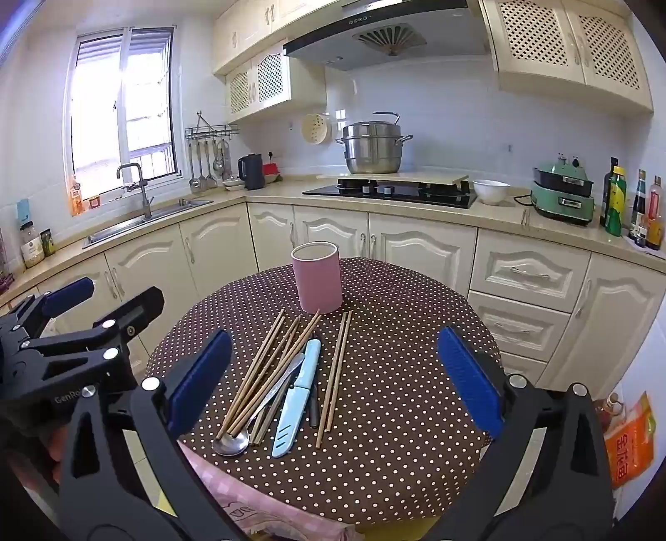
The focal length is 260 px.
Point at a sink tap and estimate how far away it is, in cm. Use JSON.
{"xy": [142, 183], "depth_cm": 121.8}
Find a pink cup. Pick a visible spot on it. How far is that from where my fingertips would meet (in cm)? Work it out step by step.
Where the fingertips would meet: at (337, 327), depth ≈ 12.9 cm
Pink cup: at (324, 286), depth ≈ 44.1 cm
Forward = object depth − fingertip depth = 44.1 − 12.9 = 31.2 cm
Right of the fingertips ≈ -1.8 cm
Down from the fingertips ≈ 1.5 cm
Straight-line distance = √(forward² + right² + down²) = √(31.2² + (-1.8)² + 1.5²) = 31.3 cm
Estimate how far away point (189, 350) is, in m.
0.369
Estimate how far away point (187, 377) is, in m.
0.072
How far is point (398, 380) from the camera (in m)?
0.302
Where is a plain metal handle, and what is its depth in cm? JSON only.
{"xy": [514, 269], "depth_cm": 67.4}
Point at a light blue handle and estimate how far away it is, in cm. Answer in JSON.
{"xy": [308, 367], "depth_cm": 32.1}
